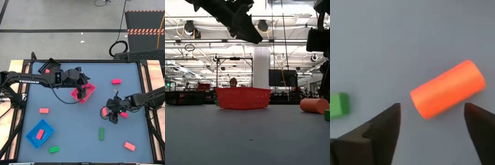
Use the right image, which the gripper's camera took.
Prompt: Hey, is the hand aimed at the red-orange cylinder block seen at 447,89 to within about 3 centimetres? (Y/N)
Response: Y.

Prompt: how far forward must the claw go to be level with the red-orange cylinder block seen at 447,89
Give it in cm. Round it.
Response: That'd be 2 centimetres.

